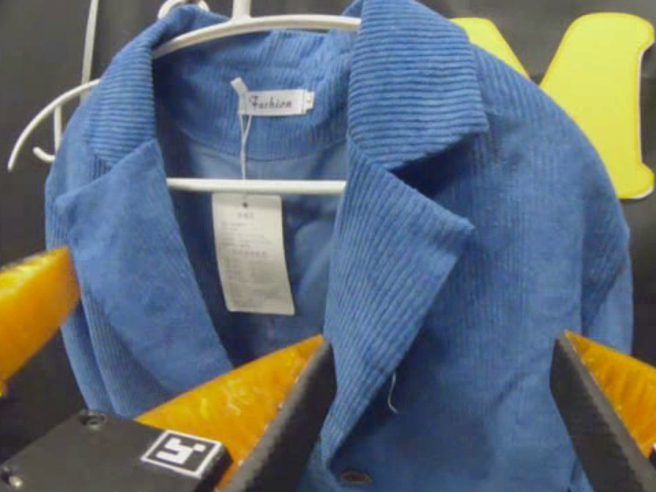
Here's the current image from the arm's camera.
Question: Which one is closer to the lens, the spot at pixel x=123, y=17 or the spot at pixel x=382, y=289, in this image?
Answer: the spot at pixel x=382, y=289

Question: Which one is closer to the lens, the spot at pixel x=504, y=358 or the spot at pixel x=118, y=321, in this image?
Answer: the spot at pixel x=504, y=358

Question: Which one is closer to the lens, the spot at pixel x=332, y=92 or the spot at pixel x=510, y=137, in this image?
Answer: the spot at pixel x=510, y=137

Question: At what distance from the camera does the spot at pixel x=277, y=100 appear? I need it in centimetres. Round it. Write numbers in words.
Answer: twenty-four centimetres

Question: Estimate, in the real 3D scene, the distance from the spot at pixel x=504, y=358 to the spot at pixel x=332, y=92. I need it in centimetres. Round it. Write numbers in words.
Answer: eighteen centimetres

